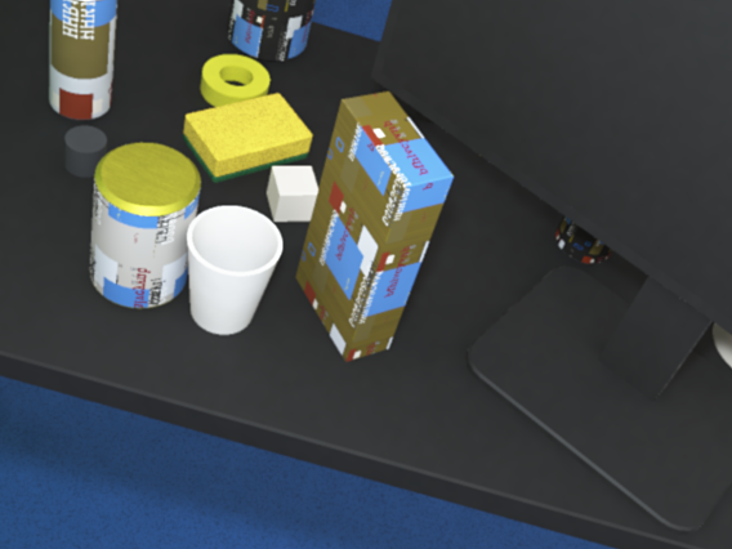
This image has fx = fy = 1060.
[INFO] point (117, 241) depth estimate (cm): 76.2
[INFO] the box at (370, 223) depth from viewpoint (cm): 74.0
[INFO] the box at (370, 223) / the can at (142, 223) distance (cm): 15.9
[INFO] farther object (the cylinder at (84, 150) | the can at (142, 223)): cylinder
[INFO] camera-to-point (239, 309) distance (cm): 79.4
[INFO] point (677, 116) distance from point (196, 498) (cm): 118.2
